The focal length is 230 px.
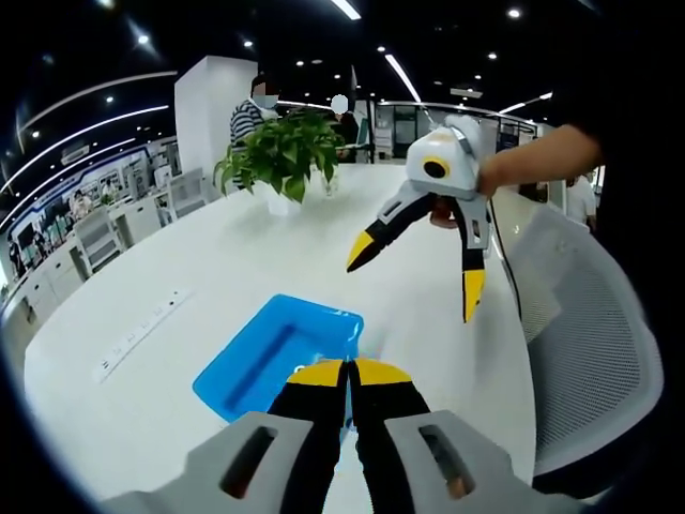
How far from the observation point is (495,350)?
234 mm

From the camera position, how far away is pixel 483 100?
377.5cm

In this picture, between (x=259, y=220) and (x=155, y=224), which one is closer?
(x=259, y=220)

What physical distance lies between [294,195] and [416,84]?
536.2 centimetres

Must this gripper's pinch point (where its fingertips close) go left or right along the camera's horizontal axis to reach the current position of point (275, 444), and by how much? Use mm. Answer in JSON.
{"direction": "left", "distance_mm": 23}

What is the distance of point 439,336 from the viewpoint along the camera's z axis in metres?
0.27

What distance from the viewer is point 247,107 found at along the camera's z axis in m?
1.10

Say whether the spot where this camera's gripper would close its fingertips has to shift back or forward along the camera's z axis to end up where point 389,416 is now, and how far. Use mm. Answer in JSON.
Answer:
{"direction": "back", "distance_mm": 59}

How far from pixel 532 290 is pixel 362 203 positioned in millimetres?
593

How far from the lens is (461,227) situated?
216mm

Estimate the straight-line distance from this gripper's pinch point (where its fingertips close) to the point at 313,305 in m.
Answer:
0.16

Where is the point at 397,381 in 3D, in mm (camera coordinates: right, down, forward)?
(20, 50, 81)

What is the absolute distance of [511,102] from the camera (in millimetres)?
3366

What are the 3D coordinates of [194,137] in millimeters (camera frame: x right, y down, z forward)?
(-2133, -1676, 2282)

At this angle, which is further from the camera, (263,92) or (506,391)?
(263,92)

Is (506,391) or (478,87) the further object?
(478,87)

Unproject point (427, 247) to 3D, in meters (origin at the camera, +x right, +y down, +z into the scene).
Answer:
(0.176, -0.022, 0.477)

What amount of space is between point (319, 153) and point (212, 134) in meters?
2.73

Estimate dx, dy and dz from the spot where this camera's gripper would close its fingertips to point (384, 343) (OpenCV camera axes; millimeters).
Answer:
(44, 50, 156)

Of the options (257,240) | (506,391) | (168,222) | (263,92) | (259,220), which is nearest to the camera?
(506,391)

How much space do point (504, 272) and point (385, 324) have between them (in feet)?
0.93

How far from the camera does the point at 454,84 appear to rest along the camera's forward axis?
3.54m

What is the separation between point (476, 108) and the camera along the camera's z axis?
13.712ft

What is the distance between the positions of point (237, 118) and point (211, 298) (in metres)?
1.29

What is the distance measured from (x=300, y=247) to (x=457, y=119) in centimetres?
40.7

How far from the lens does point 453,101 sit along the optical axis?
428.0cm

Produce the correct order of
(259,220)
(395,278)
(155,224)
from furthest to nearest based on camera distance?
(155,224) > (259,220) > (395,278)
